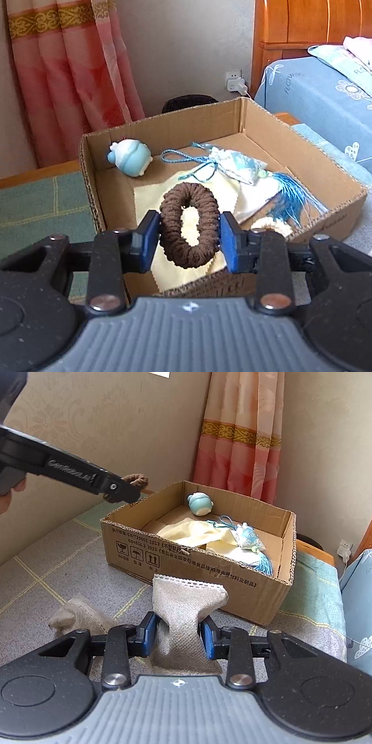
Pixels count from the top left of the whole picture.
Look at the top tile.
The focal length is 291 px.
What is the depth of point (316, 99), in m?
0.908
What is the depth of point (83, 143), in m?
0.340
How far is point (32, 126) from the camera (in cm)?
71.6
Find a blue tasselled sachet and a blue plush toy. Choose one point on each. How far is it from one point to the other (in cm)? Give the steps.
Blue tasselled sachet: pixel (240, 166), depth ≈ 34.4 cm
Blue plush toy: pixel (132, 158), depth ≈ 35.4 cm
Difference in the image plane ≈ 13.3 cm
Depth difference = 35.4 − 34.4 = 1.0 cm
Total distance = √(difference in the image plane² + depth difference²) = √(13.3² + 1.0²) = 13.3 cm
